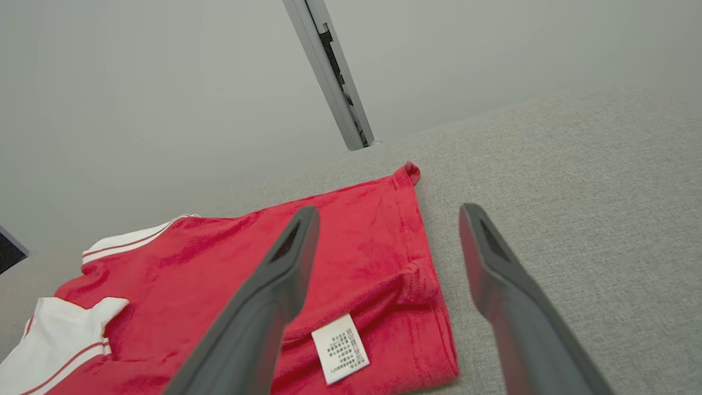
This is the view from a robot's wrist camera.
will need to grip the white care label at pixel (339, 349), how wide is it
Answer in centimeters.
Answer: Around 2.4 cm across.
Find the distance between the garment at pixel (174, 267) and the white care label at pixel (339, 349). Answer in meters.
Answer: Around 0.231 m, point to point.
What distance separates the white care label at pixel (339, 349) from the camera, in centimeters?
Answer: About 19.4 cm from the camera.
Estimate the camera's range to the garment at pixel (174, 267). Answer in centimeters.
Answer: Close to 33.7 cm.
